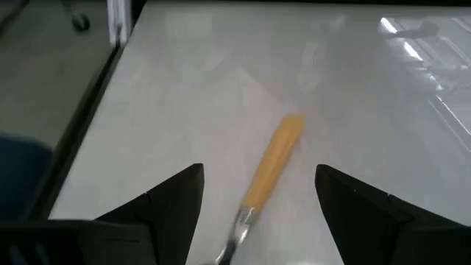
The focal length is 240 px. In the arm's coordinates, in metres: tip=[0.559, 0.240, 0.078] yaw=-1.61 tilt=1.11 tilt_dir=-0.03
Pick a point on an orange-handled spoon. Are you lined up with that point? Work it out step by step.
Orange-handled spoon: at (274, 163)
Going straight down, the gripper lands at: (257, 230)
Gap right in the picture ≈ 0.014 m
Gap up in the picture ≈ 0.045 m
Picture right, in the arm's axes = (cos(yaw), sin(yaw)) = (cos(-1.61), sin(-1.61)) = (-0.039, -0.999)
Picture up, in the arm's axes = (-sin(yaw), cos(yaw)) = (0.999, -0.039)
Move = gap right × picture right + gap up × picture up = 0.014 × (-0.039, -0.999) + 0.045 × (0.999, -0.039) = (0.044, -0.016) m
New position = tip + move = (0.559, 0.240) + (0.044, -0.016) = (0.603, 0.224) m
Length of the move = √(0.044² + (-0.016)²) = 0.047 m
Lined up (within 0.02 m)? 0.047 ≥ 0.02, so no
